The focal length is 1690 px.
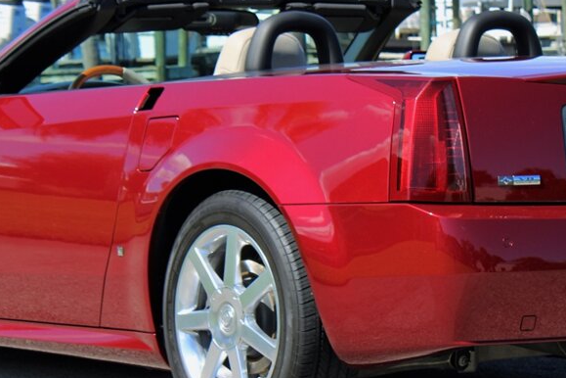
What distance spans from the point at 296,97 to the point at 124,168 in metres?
0.76

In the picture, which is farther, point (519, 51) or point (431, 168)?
point (519, 51)

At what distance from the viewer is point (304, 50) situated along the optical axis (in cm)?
578

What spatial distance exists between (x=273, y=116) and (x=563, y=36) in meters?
31.2

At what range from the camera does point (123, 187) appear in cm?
539

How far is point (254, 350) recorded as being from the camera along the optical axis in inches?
198

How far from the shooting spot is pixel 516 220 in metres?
4.51

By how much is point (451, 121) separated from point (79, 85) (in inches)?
77.2

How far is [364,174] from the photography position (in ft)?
15.2

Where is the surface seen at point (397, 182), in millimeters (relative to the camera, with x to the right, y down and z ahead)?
(310, -17, 4570)

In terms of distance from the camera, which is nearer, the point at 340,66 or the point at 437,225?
the point at 437,225

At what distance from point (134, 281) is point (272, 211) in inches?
27.0

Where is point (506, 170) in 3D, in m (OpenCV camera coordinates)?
(0.61, -0.05, 4.58)

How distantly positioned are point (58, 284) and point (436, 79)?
1693 millimetres

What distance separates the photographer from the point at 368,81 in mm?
4768

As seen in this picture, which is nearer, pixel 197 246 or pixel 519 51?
pixel 197 246

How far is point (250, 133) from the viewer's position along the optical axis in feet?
16.3

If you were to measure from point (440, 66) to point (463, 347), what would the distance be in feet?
3.17

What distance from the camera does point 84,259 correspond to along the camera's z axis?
219 inches

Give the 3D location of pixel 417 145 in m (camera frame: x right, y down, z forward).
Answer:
(0.37, -0.12, 4.58)

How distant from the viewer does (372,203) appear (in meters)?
4.60
